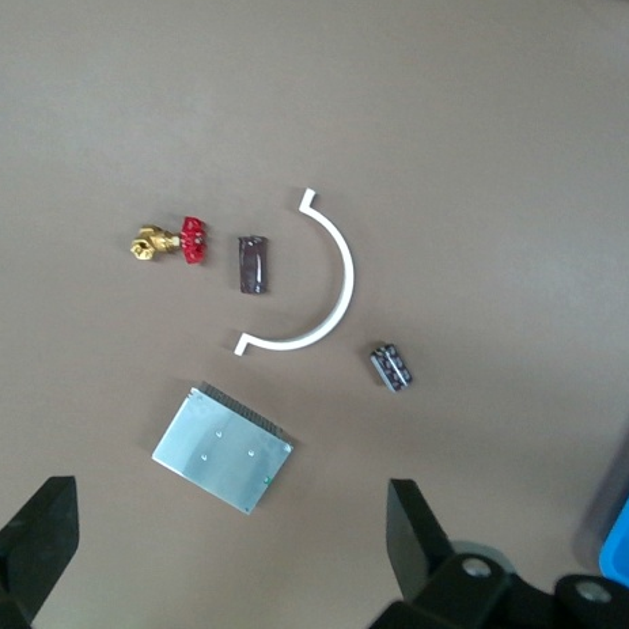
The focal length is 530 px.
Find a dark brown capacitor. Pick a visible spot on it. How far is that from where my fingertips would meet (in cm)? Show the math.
Where the fingertips would meet: at (232, 507), depth ≈ 16.4 cm
Dark brown capacitor: at (252, 264), depth ≈ 57.5 cm
Forward = object depth - fingertip depth = 57.5 - 16.4 = 41.1 cm
Right of the fingertips ≈ -0.4 cm
Down from the fingertips ≈ -11.1 cm
Distance = √(forward² + right² + down²) = √(41.1² + (-0.4)² + (-11.1)²) = 42.6 cm
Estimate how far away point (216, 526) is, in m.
0.649
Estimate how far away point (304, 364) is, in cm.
61.4
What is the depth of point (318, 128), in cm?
57.5
